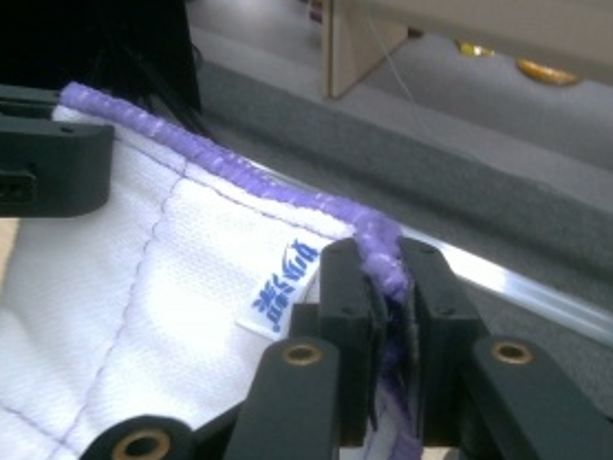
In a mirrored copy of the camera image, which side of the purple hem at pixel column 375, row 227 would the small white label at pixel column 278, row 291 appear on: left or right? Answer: right
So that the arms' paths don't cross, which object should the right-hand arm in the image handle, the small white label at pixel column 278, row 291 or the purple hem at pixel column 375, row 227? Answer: the purple hem
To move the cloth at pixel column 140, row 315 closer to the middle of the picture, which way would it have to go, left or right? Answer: right
